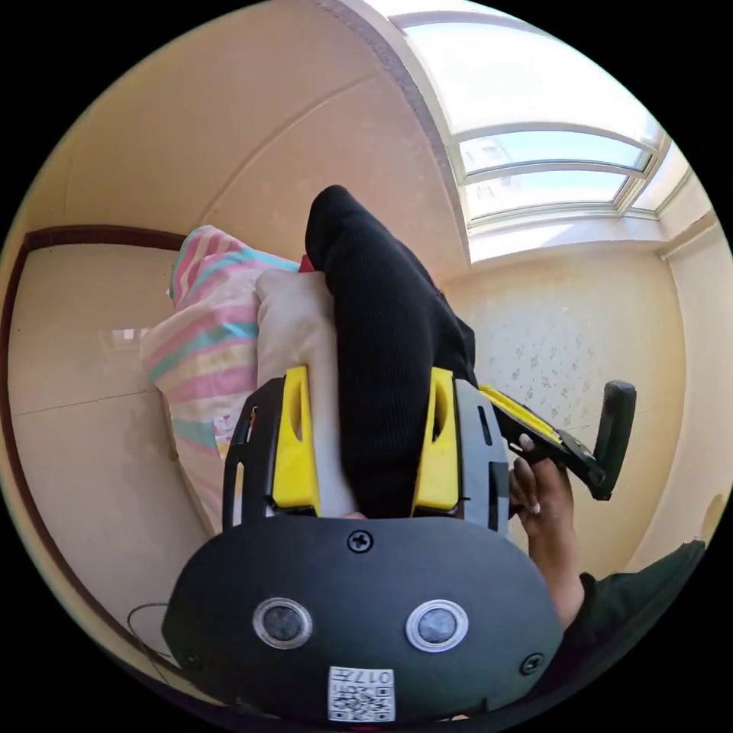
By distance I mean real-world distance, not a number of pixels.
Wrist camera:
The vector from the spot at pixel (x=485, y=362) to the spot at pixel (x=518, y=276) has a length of 0.84 m.
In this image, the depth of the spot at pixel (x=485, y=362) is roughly 1.75 m.
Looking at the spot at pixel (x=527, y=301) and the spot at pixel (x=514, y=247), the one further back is the spot at pixel (x=527, y=301).
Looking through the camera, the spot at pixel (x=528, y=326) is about 1.53 m away.
